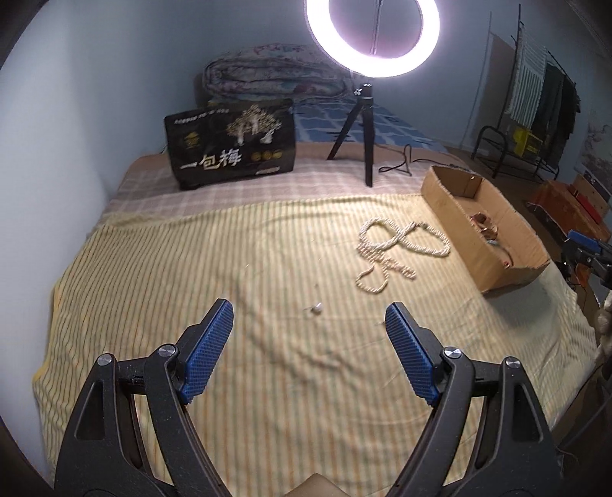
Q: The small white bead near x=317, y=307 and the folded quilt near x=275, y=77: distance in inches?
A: 42.6 inches
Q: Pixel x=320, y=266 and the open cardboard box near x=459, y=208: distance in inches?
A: 8.9 inches
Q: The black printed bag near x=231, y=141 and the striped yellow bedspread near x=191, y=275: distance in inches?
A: 9.8 inches
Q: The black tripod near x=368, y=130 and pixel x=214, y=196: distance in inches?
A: 12.2 inches
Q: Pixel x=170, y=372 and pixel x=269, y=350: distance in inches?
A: 6.3 inches
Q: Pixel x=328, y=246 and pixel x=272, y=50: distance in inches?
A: 40.0 inches
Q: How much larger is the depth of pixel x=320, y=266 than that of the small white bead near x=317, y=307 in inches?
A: 1.7 inches
